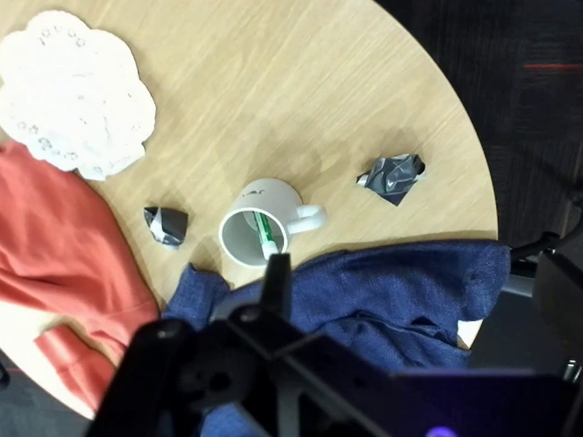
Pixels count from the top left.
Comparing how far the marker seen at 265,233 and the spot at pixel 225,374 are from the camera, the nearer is the spot at pixel 225,374.
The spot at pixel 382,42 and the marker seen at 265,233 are 11.5 inches apart.
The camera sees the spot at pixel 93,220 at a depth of 28.2 inches.
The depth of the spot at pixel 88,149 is 26.9 inches.
